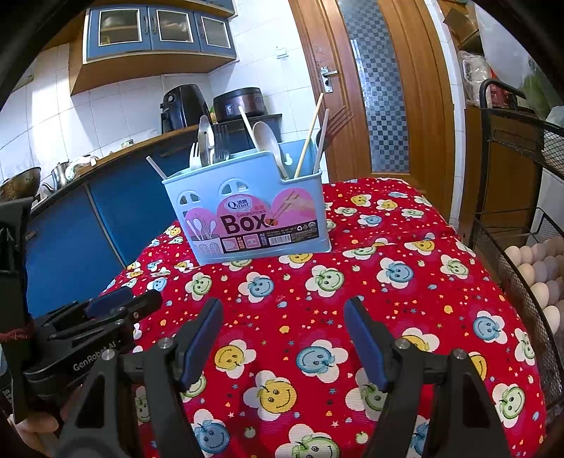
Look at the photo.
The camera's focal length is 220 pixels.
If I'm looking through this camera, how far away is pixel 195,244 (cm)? Roughly 27.6 cm.
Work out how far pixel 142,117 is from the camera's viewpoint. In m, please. Roughly 0.912 m.
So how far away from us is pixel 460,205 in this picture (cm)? Roughly 105.6 cm.
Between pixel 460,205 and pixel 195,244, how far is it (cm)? Roughly 153.1 cm.
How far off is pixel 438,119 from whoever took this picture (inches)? Roughly 34.0 in.
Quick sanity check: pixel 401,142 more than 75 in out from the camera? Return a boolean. False
